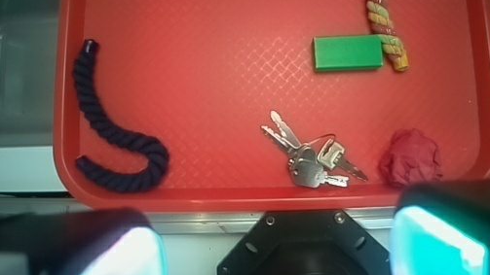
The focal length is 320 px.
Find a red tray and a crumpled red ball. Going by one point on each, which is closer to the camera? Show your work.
Red tray: pixel (199, 24), depth ~ 30.4 cm
Crumpled red ball: pixel (409, 157), depth ~ 26.1 cm
Depths: 26.1 < 30.4
Closer to the camera: crumpled red ball
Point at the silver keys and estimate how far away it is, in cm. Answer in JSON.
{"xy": [309, 157], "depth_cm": 28.4}
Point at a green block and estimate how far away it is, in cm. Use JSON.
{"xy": [348, 53], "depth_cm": 29.3}
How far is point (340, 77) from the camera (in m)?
0.30
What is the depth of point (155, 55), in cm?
30.0
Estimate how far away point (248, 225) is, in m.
0.29
